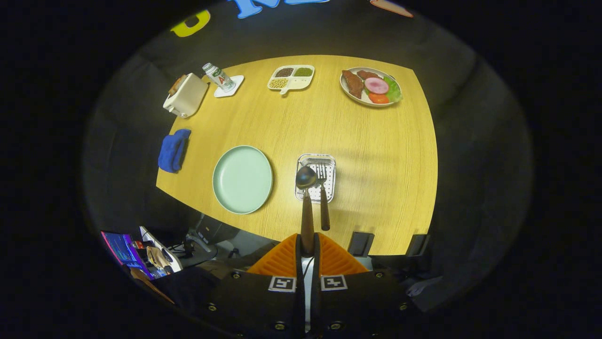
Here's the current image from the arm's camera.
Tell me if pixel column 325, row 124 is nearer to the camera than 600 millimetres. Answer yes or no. yes
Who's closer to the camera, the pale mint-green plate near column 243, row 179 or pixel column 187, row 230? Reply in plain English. Looks like the pale mint-green plate near column 243, row 179.
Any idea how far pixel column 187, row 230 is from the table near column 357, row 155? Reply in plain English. Close to 1760 millimetres.
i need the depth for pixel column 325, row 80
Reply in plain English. Its depth is about 451 millimetres.
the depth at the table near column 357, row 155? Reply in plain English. Around 382 millimetres.
